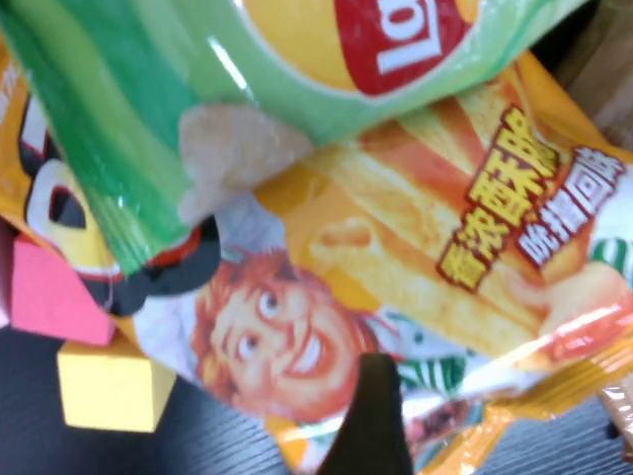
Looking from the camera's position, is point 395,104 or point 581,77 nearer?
point 395,104

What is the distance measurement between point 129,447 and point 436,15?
0.241 meters

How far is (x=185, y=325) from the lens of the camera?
162 millimetres

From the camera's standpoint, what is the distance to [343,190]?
0.154 m

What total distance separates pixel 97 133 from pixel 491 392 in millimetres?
119

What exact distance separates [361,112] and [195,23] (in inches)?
1.62

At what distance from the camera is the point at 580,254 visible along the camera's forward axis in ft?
0.517

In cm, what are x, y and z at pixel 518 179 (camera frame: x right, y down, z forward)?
(5.1, -1.5, 15.7)

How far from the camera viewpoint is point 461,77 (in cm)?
14.7

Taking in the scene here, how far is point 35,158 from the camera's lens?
16.8 cm

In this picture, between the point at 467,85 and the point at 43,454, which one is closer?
the point at 467,85

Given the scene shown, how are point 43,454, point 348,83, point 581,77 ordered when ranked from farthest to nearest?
point 43,454 → point 581,77 → point 348,83

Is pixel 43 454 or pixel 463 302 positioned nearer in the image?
pixel 463 302

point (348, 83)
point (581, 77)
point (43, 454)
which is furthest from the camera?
point (43, 454)

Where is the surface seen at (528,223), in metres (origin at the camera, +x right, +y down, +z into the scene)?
(0.054, -0.004, 0.157)

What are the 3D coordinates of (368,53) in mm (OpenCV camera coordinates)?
(11, -40, 134)

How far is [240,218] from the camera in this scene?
160mm

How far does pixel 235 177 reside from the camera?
0.147m

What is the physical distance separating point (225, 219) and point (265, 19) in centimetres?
5.3

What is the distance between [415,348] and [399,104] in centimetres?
6.0

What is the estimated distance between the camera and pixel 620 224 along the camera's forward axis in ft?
0.517

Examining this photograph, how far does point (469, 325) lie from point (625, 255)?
0.043 metres

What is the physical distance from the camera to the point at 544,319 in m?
0.156
